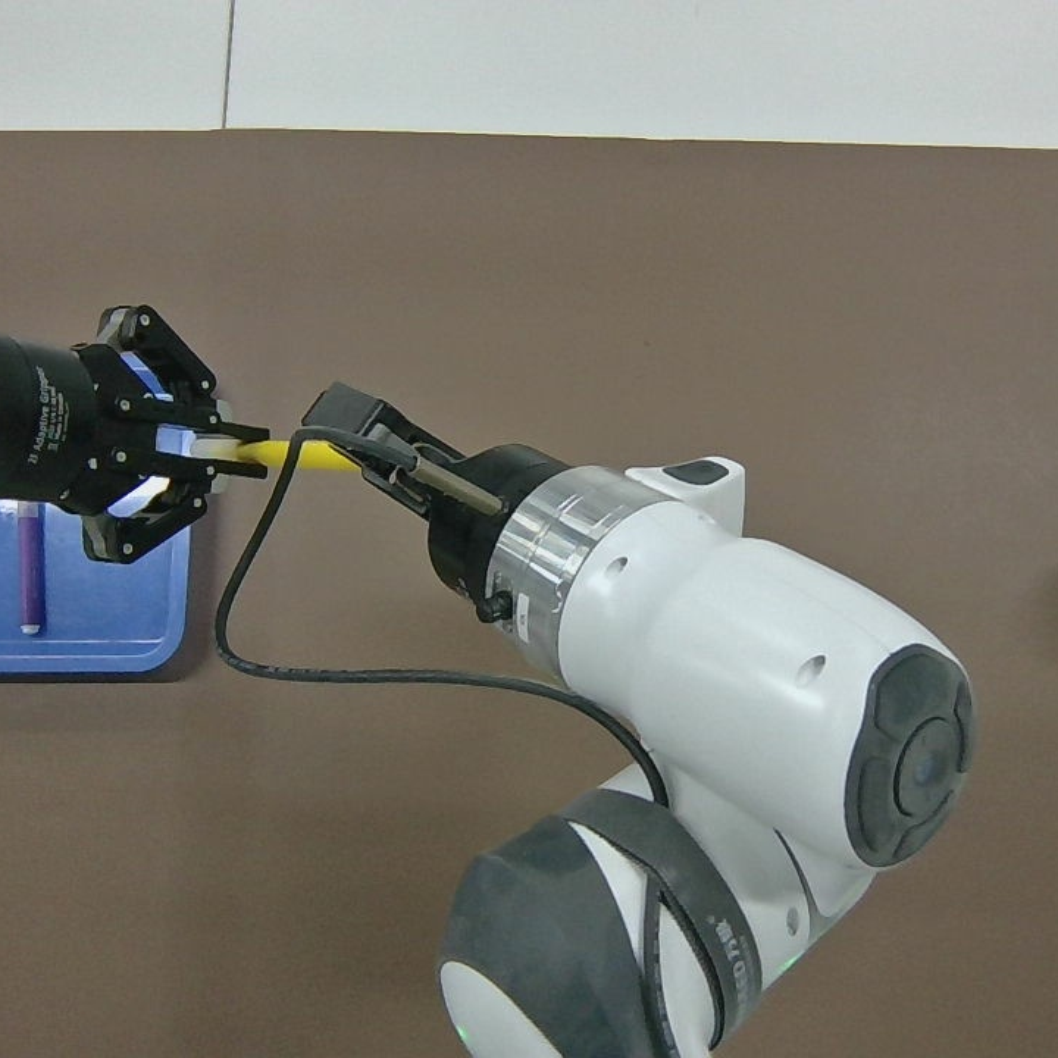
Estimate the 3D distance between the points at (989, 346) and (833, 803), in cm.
70.4
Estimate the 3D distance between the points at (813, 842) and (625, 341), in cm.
64.9
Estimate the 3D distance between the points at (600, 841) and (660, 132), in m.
0.75
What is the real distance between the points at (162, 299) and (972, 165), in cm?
74.8
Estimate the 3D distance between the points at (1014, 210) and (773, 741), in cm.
78.2
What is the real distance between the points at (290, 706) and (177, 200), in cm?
47.4
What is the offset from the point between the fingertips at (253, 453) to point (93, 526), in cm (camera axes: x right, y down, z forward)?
-4.5, 4.4, -9.2
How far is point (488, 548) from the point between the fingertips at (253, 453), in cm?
26.2
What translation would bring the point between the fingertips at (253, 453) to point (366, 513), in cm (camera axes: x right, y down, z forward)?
-1.0, 3.2, 28.3
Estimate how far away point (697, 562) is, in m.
0.35
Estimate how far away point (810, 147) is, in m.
0.94
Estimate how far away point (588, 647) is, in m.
0.36
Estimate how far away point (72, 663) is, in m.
0.83
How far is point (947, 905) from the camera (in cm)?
84.4
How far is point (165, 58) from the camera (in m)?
0.94
